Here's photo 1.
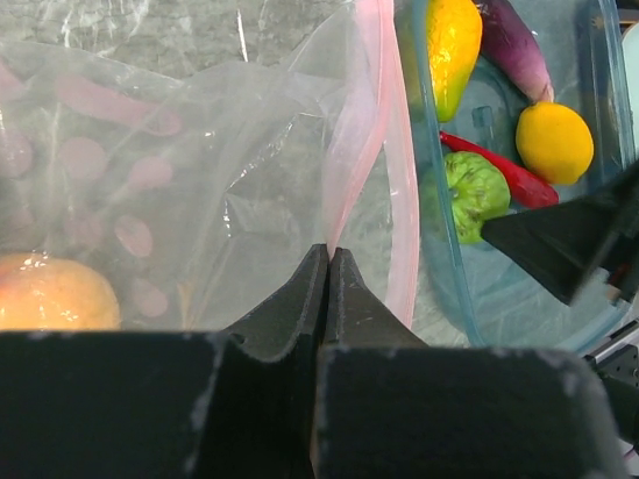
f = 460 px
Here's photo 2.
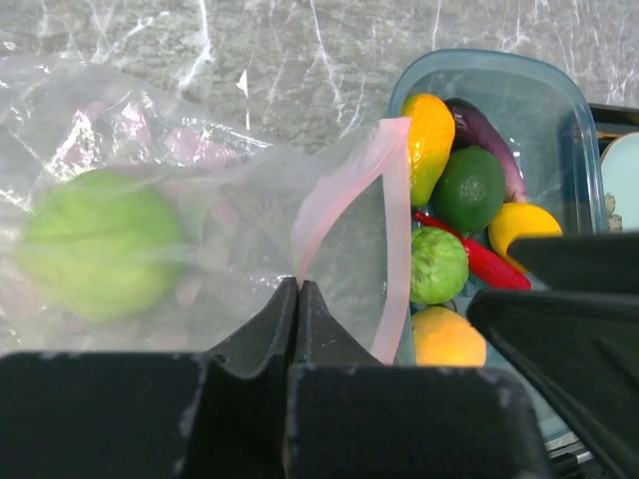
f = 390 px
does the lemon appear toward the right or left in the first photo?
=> Right
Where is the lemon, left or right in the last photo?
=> Right
